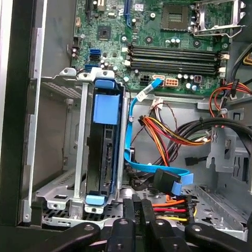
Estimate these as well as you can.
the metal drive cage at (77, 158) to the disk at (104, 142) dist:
29 millimetres
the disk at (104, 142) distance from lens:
192 millimetres
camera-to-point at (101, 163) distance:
192 millimetres
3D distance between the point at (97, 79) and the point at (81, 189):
105 millimetres
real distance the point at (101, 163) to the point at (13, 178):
76 millimetres
